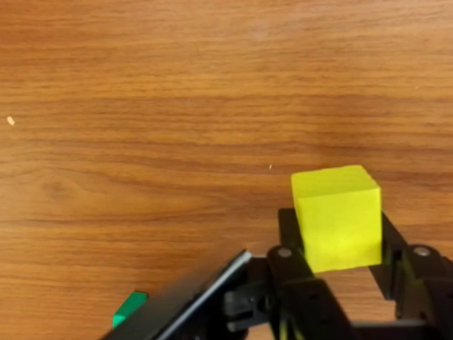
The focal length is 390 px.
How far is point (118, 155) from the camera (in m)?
0.247
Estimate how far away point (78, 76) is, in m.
0.238
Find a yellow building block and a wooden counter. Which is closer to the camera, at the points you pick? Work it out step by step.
Yellow building block: pixel (339, 217), depth ≈ 14.2 cm
Wooden counter: pixel (142, 79), depth ≈ 23.4 cm
Comparison: 14.2 < 23.4
Answer: yellow building block
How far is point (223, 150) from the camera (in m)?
0.239
